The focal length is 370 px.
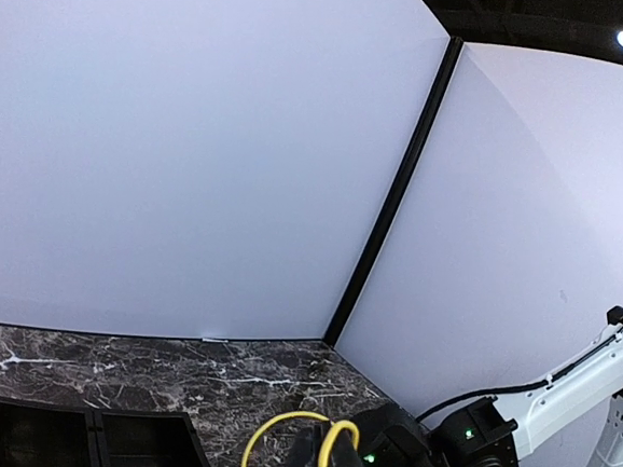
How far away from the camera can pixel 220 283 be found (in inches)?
29.53

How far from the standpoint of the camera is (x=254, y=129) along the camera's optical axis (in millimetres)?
672

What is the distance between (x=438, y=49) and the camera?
2.932ft

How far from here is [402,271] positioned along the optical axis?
3.070ft

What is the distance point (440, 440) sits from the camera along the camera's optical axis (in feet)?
1.03

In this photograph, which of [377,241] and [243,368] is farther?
[377,241]

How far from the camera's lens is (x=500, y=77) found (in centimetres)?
80.7

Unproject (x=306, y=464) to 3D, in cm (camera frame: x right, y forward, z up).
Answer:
(-0.1, 7.0, -5.0)

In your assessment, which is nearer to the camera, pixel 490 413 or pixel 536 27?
pixel 490 413

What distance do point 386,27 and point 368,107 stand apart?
202mm

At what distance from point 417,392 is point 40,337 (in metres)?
0.82

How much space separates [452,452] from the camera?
29.0 centimetres

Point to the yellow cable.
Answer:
(286, 416)

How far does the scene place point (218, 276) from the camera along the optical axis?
742 mm

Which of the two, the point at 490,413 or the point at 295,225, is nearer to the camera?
the point at 490,413

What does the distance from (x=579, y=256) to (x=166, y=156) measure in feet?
2.68

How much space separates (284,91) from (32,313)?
622 millimetres

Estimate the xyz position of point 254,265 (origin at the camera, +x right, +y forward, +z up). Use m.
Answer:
(-0.122, 0.790, -0.069)
